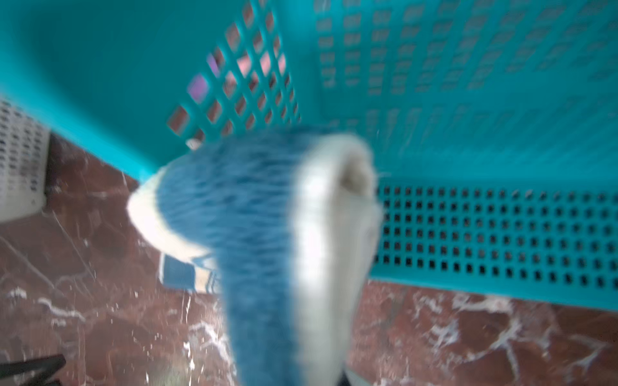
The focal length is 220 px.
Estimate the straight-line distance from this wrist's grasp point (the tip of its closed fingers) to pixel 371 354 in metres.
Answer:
0.204

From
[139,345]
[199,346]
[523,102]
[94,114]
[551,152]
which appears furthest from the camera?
[139,345]

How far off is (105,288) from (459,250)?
1.578ft

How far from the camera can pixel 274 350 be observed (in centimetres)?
6.1

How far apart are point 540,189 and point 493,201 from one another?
0.123 ft

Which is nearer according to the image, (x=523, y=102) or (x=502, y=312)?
(x=523, y=102)

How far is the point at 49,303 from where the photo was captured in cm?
37.1

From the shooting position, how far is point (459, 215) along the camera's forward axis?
0.206m

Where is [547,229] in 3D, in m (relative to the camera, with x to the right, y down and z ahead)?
(0.215, 0.028, 0.189)

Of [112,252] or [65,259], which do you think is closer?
[112,252]

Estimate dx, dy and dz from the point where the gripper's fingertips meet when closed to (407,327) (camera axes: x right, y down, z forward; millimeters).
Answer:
(116, 83, 139)

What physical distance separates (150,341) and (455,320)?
39.8 centimetres

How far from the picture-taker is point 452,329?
0.731 feet

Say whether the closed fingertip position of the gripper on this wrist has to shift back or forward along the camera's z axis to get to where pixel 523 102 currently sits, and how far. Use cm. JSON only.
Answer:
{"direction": "forward", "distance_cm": 5.3}

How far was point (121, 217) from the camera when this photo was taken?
0.333m

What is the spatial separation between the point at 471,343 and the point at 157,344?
396 millimetres

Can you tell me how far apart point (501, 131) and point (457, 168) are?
45mm

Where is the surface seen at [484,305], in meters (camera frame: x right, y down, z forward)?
(0.183, 0.104, 0.216)

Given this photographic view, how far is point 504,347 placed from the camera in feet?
0.696

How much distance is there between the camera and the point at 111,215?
339mm

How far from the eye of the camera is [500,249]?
0.192 m

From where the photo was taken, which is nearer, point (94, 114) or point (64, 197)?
point (94, 114)

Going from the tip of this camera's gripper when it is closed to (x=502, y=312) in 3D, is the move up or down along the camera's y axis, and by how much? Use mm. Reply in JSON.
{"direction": "down", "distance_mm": 58}

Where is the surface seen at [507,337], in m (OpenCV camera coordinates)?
(0.202, 0.131, 0.212)

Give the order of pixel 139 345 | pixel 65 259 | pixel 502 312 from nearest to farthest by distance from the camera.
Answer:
pixel 502 312 < pixel 139 345 < pixel 65 259

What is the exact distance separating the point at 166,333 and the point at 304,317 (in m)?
0.348

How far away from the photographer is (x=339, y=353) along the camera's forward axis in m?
0.068
